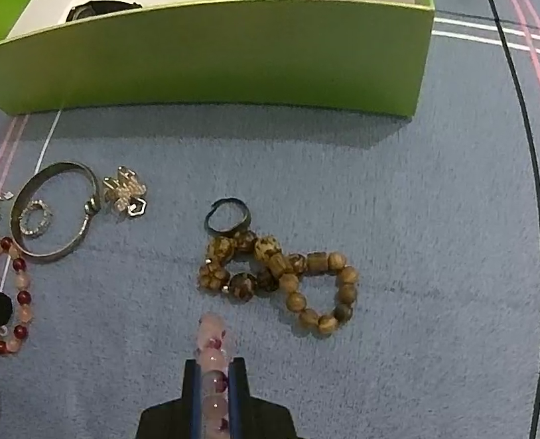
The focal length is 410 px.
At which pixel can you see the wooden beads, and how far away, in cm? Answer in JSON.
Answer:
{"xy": [284, 278], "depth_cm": 16.5}

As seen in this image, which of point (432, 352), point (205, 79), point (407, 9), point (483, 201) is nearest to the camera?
point (407, 9)

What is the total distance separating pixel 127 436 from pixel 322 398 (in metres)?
0.090

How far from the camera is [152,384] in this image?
0.167m

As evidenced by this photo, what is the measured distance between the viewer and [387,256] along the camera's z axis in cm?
17.5

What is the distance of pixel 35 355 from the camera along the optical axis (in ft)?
0.589

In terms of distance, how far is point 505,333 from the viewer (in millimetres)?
154

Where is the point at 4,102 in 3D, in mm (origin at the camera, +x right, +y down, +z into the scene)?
(-180, -88, 234)

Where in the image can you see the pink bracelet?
(214, 347)

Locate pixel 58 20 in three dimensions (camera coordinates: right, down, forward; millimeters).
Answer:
(-171, -176, 284)

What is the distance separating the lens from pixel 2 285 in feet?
0.654

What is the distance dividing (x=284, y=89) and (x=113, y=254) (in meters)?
0.121

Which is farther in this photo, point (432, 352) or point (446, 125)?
point (446, 125)

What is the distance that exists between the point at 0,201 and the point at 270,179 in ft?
0.576

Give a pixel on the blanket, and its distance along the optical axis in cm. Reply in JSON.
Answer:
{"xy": [489, 301], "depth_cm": 16.0}

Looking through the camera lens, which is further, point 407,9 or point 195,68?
point 195,68

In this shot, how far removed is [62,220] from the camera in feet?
0.684

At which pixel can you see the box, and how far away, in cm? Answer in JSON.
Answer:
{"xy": [198, 56], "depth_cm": 18.3}

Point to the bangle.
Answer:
(55,221)

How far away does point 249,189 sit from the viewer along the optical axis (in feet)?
0.647

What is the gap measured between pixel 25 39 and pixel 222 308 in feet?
0.568

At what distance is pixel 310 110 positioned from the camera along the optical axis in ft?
0.688
